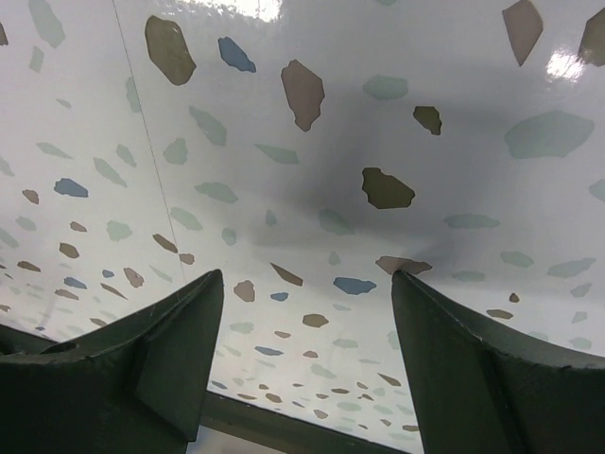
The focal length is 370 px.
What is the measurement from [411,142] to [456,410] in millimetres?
71

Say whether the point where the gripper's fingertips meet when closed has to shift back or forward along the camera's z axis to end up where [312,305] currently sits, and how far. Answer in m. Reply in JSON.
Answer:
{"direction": "forward", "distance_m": 0.037}

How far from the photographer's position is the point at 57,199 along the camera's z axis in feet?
0.576

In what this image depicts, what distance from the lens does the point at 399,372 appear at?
0.704 ft

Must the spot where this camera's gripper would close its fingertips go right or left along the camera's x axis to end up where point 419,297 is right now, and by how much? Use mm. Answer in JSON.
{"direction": "right", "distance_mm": 35}

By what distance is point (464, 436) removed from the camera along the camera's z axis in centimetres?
8.0

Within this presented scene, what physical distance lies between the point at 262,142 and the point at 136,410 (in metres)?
0.083

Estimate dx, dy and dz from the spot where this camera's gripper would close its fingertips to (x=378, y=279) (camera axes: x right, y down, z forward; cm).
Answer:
(3.0, 0.2, 0.8)

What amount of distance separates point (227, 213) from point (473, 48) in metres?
0.103

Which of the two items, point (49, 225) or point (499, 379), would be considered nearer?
point (499, 379)

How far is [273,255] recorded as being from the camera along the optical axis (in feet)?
0.539

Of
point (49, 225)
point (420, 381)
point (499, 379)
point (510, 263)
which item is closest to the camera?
point (499, 379)

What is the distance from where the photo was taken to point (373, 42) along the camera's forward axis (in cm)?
9.1

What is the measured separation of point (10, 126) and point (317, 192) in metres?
0.126

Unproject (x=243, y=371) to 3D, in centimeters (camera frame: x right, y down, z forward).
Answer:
(-5.0, 10.4, 27.8)

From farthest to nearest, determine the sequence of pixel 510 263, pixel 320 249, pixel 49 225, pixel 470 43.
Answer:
pixel 49 225, pixel 320 249, pixel 510 263, pixel 470 43

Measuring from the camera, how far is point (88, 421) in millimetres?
61

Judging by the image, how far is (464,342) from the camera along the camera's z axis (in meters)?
0.079

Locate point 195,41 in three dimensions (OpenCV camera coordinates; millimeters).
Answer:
(-32, -53, 102)

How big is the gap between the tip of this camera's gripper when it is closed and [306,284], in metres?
0.025

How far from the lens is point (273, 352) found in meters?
0.239

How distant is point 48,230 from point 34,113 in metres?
0.084

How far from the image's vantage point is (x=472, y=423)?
76mm

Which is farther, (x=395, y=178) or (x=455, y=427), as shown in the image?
(x=395, y=178)

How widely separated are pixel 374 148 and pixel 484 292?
0.078 meters

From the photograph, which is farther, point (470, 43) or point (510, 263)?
point (510, 263)

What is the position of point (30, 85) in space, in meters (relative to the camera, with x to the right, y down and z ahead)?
(-0.098, -0.051, 0.128)
